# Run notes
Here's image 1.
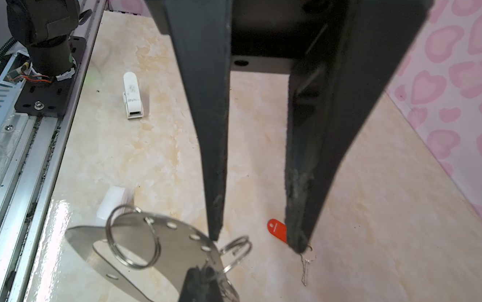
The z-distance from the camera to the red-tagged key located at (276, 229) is 36.6 cm.
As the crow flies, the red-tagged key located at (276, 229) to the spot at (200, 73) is 32.4 cm.
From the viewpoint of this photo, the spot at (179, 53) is 7.1 cm away.
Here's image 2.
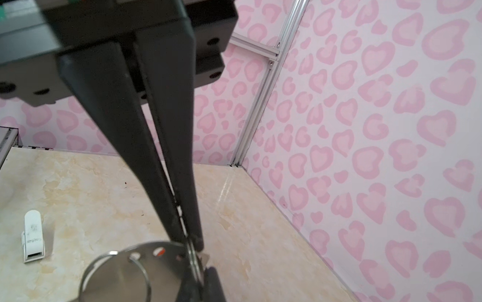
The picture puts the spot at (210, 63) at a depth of 13.1 cm.
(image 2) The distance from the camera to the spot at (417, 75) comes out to 58.0 cm.
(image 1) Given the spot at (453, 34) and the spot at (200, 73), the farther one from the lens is the spot at (453, 34).
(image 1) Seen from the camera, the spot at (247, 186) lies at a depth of 39.3 cm.
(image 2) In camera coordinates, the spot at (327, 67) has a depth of 74.0 cm.
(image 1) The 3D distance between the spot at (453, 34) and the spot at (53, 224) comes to 80.8 cm.
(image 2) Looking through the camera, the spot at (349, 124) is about 67.7 cm away.
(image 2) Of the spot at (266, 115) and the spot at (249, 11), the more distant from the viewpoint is the spot at (266, 115).
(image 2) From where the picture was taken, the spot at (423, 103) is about 56.7 cm away.
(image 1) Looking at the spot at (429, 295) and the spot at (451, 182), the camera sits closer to the spot at (429, 295).
